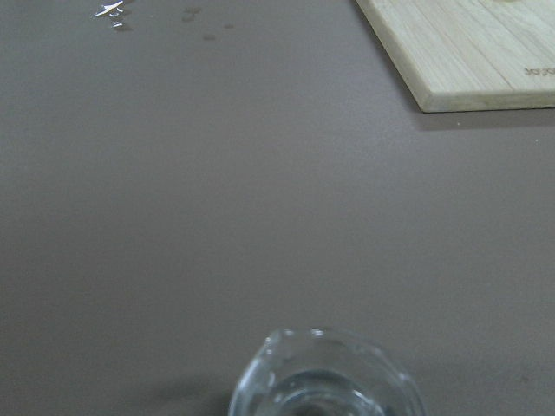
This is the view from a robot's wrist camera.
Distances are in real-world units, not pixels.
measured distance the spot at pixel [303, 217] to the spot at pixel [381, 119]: 10.9 centimetres.
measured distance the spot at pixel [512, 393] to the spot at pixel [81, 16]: 42.5 centimetres.
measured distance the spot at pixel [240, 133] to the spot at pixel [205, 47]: 11.8 centimetres.
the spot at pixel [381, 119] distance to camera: 28.4 centimetres.
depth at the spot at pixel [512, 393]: 16.5 centimetres.
